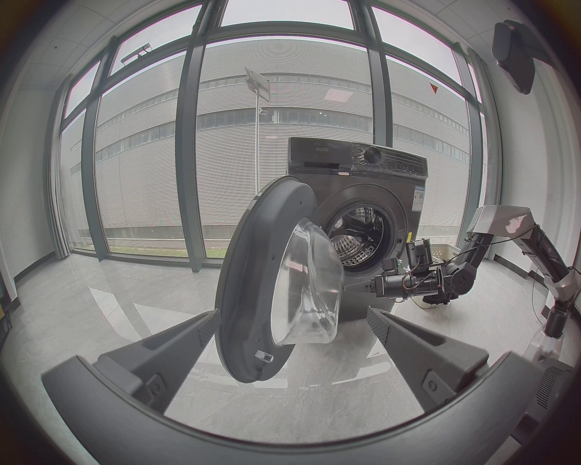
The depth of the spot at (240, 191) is 1125mm.
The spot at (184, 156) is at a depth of 904mm.
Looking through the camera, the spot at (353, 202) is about 529mm away.
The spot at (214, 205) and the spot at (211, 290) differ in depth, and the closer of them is the spot at (211, 290).
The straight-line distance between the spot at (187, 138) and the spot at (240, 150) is 403mm.
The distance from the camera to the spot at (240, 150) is 1030mm.
